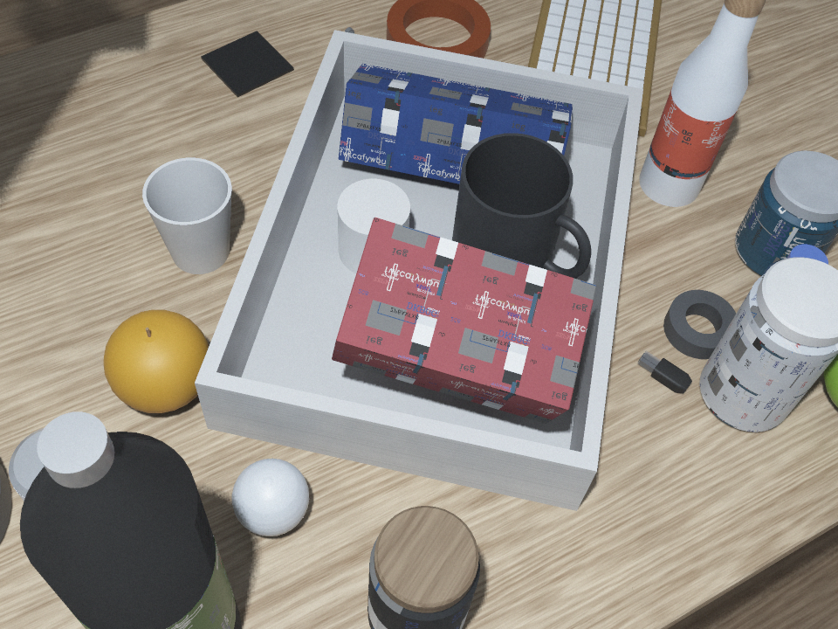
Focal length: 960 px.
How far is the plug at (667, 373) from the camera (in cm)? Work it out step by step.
Actual span ≈ 4.5 cm
Edge pixels: (642, 356), (687, 387)
Span in the image = √((687 - 642)² + (387 - 356)²) = 55 px
Depth = focal length × actual span / span in the image = 960 × 4.5 / 55 = 78.5 cm
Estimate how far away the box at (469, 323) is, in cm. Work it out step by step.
Actual span ≈ 17.0 cm
Edge pixels: (352, 288), (579, 356)
Span in the image = √((579 - 352)² + (356 - 288)²) = 237 px
Depth = focal length × actual span / span in the image = 960 × 17.0 / 237 = 68.9 cm
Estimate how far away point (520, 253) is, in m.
0.81
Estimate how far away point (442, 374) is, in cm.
68.0
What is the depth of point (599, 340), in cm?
75.2
